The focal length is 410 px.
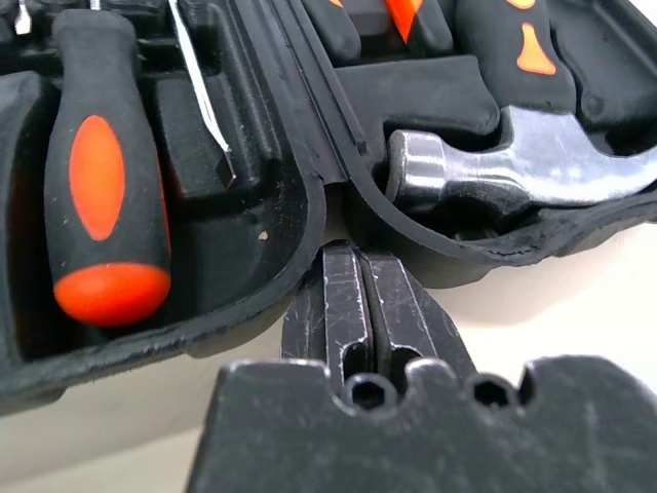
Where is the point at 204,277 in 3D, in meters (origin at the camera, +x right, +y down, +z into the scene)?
(-0.032, 0.009, 0.109)

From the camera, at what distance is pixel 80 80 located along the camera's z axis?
107mm

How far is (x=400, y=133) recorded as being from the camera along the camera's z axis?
111 millimetres

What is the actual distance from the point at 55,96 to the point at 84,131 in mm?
23

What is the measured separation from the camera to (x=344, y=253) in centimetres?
8.8

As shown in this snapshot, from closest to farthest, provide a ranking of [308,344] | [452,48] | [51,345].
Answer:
1. [308,344]
2. [51,345]
3. [452,48]

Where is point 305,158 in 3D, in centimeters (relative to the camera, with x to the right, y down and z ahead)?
(-0.5, -2.1, 10.0)

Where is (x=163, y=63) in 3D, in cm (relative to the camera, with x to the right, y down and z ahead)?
(-5.2, -5.9, 13.1)

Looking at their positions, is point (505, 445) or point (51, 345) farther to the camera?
point (51, 345)

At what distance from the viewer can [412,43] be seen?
15.0 centimetres

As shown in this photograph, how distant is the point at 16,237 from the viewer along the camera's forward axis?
87 millimetres

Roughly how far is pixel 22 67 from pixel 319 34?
0.309 ft

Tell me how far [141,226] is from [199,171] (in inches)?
1.10

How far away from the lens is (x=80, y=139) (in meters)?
0.098

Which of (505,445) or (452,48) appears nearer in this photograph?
(505,445)

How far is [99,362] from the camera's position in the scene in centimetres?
7.2

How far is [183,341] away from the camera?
74 millimetres

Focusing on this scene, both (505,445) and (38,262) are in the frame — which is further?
(38,262)

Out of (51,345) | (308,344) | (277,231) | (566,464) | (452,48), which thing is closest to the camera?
(566,464)

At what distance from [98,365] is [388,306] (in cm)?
5.3

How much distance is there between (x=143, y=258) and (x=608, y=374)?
8.7 centimetres

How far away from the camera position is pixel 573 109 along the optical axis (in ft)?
0.456

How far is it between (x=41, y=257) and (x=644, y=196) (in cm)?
16.5
